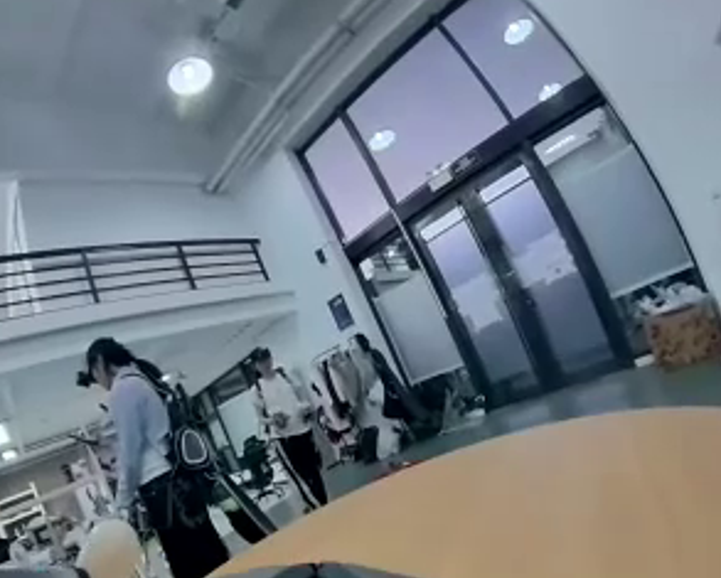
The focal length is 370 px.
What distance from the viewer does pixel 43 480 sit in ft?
13.400

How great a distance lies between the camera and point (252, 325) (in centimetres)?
443.0

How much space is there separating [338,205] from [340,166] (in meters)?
0.460

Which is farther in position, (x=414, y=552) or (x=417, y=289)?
(x=417, y=289)

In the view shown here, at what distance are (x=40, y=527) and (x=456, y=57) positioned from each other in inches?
211.15

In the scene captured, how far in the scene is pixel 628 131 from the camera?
8.764ft

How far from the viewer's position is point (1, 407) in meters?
2.700

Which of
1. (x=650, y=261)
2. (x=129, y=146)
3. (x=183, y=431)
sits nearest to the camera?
(x=183, y=431)

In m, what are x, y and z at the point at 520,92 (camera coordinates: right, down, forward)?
(1.431, -1.821, 3.249)

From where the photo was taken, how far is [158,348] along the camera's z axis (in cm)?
359.7

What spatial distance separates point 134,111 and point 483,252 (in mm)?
4163

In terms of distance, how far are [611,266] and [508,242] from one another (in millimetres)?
929

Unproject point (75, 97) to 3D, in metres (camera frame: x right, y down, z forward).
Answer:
(-2.961, -2.263, 3.354)

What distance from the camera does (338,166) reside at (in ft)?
14.716

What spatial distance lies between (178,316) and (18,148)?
2612mm

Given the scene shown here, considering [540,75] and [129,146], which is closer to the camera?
[540,75]

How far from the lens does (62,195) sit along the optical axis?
3.407 metres

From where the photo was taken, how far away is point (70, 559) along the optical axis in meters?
0.839

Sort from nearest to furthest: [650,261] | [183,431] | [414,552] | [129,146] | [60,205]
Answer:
[414,552] < [183,431] < [650,261] < [60,205] < [129,146]

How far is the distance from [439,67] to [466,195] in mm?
1353

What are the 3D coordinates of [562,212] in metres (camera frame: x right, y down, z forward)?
(1.737, -0.715, 3.142)

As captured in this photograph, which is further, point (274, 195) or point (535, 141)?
point (274, 195)

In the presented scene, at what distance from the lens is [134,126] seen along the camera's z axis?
13.579 feet
